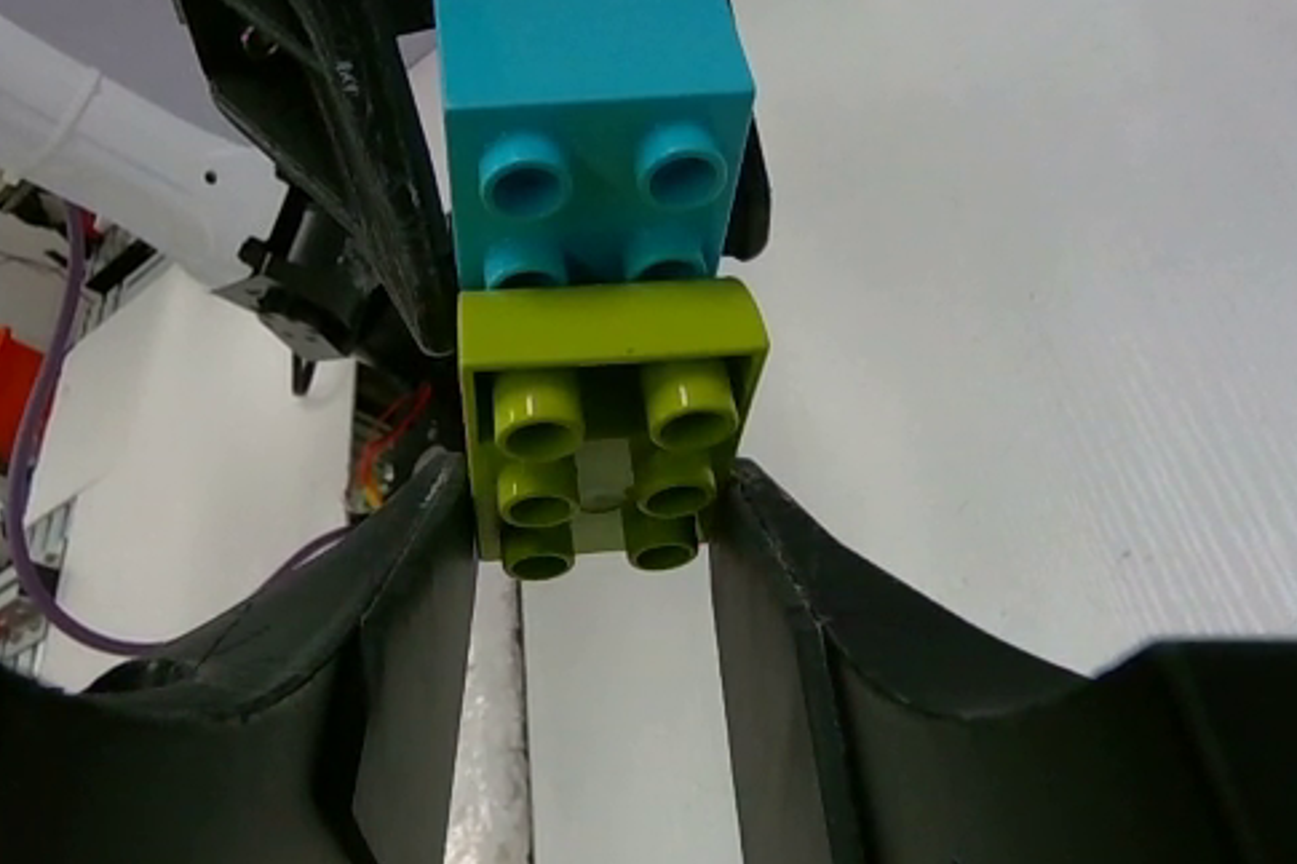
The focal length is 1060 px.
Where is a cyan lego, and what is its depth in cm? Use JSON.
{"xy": [597, 100], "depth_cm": 10.1}
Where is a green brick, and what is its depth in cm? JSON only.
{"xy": [611, 394], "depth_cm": 12.6}
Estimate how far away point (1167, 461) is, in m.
0.342
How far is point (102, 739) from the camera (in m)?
0.044
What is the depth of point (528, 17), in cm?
10.8
